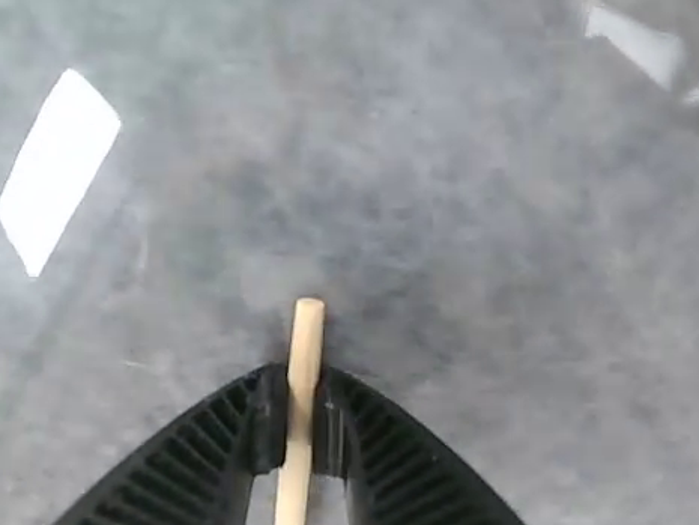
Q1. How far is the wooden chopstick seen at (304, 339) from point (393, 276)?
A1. 0.7 inches

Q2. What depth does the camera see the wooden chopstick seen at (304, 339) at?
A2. 4.5 inches

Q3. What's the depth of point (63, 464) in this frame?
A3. 5.0 inches

